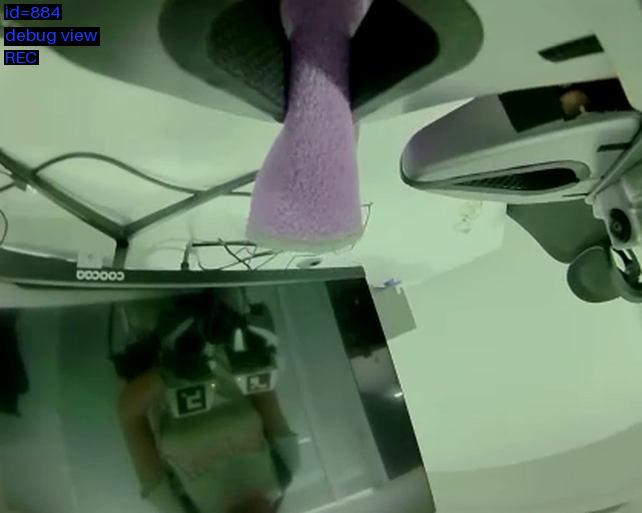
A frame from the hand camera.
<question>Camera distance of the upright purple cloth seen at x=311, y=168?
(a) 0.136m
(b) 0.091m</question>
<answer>b</answer>
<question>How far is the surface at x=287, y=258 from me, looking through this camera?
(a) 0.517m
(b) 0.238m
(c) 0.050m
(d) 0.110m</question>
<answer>a</answer>
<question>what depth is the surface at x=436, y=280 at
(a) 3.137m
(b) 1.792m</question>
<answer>b</answer>
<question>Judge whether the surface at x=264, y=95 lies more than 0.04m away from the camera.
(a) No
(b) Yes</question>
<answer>b</answer>
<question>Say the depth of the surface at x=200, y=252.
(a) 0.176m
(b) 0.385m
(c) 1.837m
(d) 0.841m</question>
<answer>b</answer>
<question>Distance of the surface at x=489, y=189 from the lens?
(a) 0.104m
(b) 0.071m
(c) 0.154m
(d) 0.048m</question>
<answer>a</answer>
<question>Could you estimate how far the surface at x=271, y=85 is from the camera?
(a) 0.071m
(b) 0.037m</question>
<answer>a</answer>
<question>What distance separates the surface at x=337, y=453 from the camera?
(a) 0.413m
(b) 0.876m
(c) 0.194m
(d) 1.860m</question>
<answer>c</answer>
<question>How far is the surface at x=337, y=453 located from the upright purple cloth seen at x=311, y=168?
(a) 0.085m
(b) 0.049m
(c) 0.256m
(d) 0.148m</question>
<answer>c</answer>
